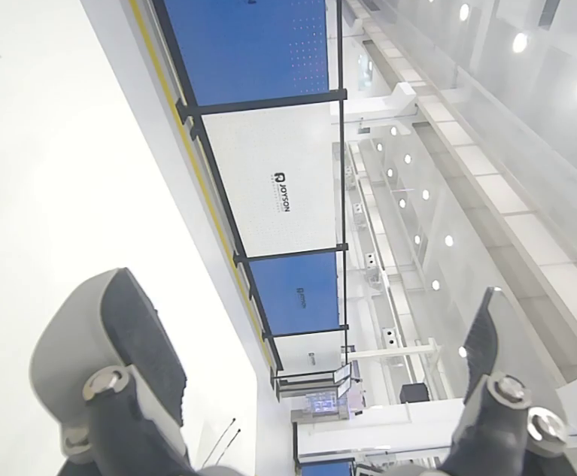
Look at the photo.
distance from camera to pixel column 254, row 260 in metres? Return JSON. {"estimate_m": 2.92}
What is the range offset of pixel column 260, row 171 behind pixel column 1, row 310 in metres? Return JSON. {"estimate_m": 2.17}
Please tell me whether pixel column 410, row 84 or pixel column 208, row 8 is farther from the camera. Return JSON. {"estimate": "pixel column 410, row 84"}
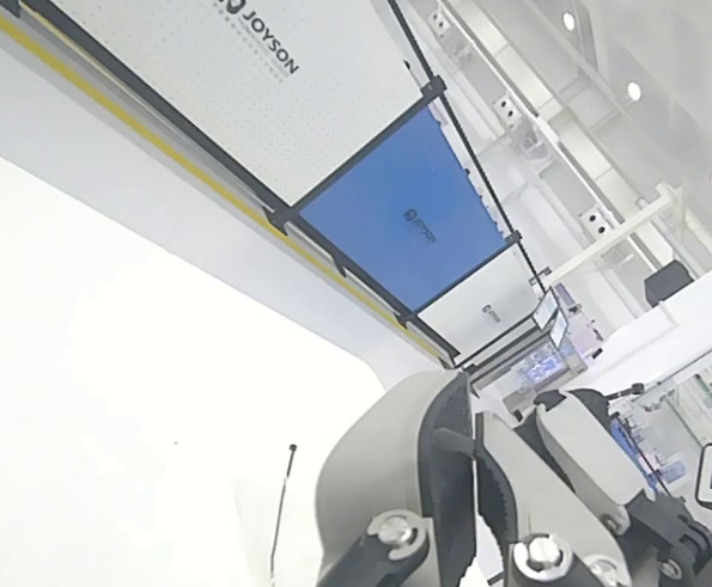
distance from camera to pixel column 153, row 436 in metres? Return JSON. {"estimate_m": 0.36}
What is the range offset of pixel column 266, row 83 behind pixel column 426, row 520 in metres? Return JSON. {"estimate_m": 2.20}
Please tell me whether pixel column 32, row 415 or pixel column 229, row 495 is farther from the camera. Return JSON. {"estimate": "pixel column 229, row 495"}
